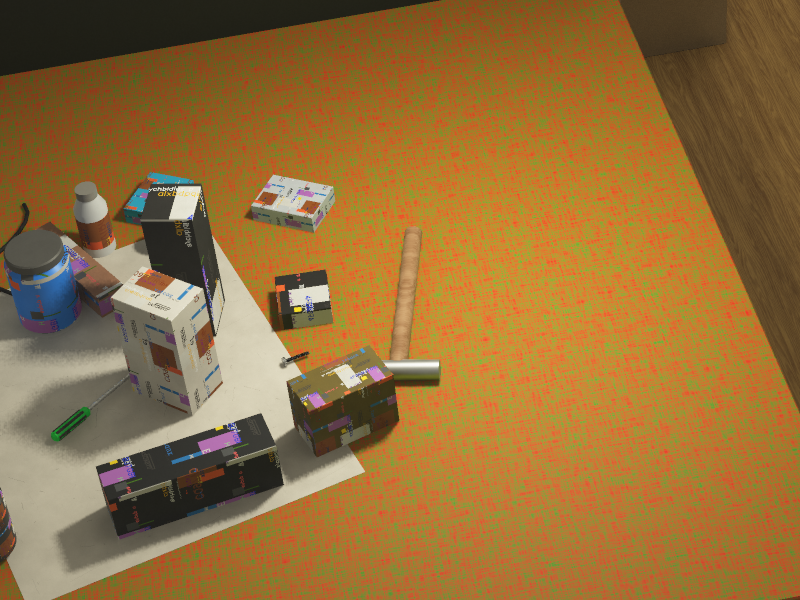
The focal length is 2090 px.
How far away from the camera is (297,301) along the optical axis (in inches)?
110.47

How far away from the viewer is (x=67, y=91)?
10.710 ft

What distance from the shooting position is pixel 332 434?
102.99 inches

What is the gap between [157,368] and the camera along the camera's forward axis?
2.68 m

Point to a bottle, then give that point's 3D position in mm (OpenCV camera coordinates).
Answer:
(93, 221), at (-427, -109, 2913)

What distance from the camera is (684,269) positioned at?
2.82m

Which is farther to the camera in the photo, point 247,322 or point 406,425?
point 247,322

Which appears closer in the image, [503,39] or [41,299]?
[41,299]

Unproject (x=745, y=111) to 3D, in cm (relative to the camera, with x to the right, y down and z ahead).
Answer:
(75.8, -41.4, 459.0)

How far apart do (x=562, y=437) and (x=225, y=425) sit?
42.0 cm

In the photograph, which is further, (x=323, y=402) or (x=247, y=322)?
(x=247, y=322)

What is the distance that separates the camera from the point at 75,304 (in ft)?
9.33

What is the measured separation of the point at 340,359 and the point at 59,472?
0.39 meters

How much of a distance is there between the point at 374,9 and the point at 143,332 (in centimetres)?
91.0

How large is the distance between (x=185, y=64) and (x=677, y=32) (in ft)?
5.76

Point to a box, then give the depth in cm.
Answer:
[167,340], 262.3 cm

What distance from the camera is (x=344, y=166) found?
3059 millimetres

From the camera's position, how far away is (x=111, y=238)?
295.2 cm

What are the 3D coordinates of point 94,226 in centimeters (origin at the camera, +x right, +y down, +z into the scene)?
(-42.6, -10.3, 291.9)
